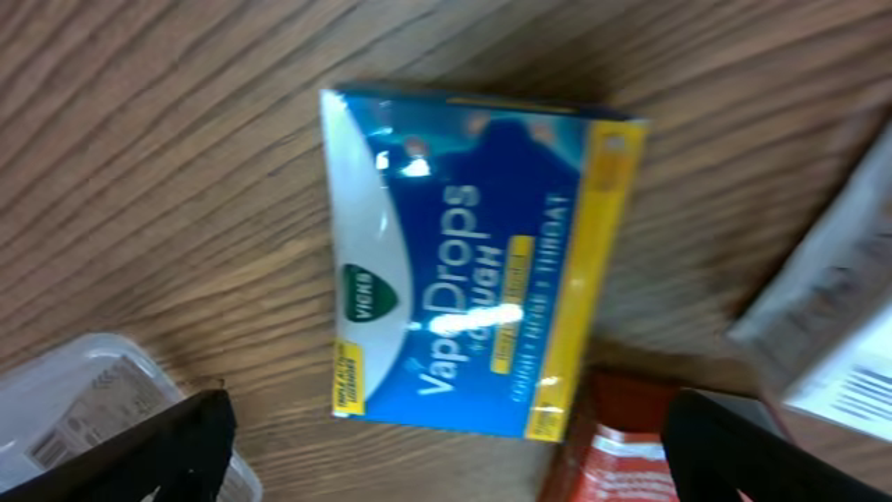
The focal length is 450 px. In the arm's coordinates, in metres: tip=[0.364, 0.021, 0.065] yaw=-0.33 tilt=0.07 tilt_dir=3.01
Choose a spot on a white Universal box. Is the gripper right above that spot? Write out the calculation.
White Universal box: pixel (813, 332)
Where the gripper would land: (452, 305)
Error right in the image ≈ 0.104 m
Error up in the image ≈ -0.005 m
Image right, in the arm's axes = (cos(yaw), sin(yaw)) = (cos(-0.33), sin(-0.33)) = (0.946, -0.324)
Image up, in the arm's axes = (-sin(yaw), cos(yaw)) = (0.324, 0.946)
Move = error right × image right + error up × image up = 0.104 × (0.946, -0.324) + (-0.005) × (0.324, 0.946) = (0.097, -0.038) m
Target = tip + move = (0.364, 0.021) + (0.097, -0.038) = (0.461, -0.017) m
Distance to move = √(0.097² + (-0.038)²) = 0.104 m
Lined up (within 0.02 m)? 0.104 ≥ 0.02, so no
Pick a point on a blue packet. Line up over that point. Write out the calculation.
Blue packet: pixel (481, 180)
Where the gripper would land: (452, 305)
Error right in the image ≈ 0.007 m
Error up in the image ≈ 0.037 m
Image right, in the arm's axes = (cos(yaw), sin(yaw)) = (cos(-0.33), sin(-0.33)) = (0.946, -0.324)
Image up, in the arm's axes = (-sin(yaw), cos(yaw)) = (0.324, 0.946)
Move = error right × image right + error up × image up = 0.007 × (0.946, -0.324) + 0.037 × (0.324, 0.946) = (0.019, 0.033) m
Target = tip + move = (0.364, 0.021) + (0.019, 0.033) = (0.383, 0.054) m
Distance to move = √(0.019² + 0.033²) = 0.038 m
Lined up to begin with (within 0.02 m)? 0.038 ≥ 0.02, so no
